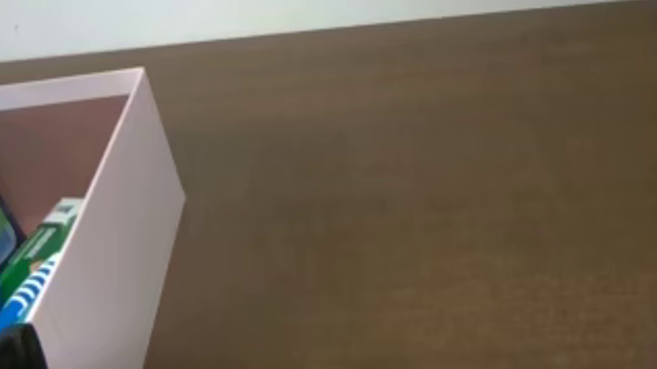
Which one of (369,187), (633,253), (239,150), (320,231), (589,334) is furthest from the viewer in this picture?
(239,150)

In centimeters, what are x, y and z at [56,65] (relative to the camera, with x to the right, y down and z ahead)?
(-25.7, -11.4, 64.4)

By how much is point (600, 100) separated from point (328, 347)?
27.0 centimetres

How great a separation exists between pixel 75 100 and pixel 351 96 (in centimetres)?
20.7

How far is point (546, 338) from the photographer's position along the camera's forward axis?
30.4 centimetres

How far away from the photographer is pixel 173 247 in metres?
0.40

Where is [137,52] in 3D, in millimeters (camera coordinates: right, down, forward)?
(-180, -126, 640)

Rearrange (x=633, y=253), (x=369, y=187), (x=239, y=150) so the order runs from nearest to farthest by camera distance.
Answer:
(x=633, y=253) → (x=369, y=187) → (x=239, y=150)

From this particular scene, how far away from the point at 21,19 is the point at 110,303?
44.9cm

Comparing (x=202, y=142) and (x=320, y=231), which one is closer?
(x=320, y=231)

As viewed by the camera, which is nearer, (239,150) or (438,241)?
(438,241)

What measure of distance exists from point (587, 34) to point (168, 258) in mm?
384

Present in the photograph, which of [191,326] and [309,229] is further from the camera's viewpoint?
[309,229]

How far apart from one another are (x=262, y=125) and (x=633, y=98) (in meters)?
0.27

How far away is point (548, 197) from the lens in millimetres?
381

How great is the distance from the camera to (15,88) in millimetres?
379

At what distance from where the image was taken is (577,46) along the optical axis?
52.6cm

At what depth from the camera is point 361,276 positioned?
354mm

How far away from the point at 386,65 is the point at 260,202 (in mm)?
190

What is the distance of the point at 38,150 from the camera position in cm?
40.4

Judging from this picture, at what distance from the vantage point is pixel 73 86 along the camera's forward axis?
0.38m

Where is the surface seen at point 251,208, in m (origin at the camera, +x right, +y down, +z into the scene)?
(-0.046, 0.014, 0.415)

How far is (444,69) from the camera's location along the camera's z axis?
0.53m
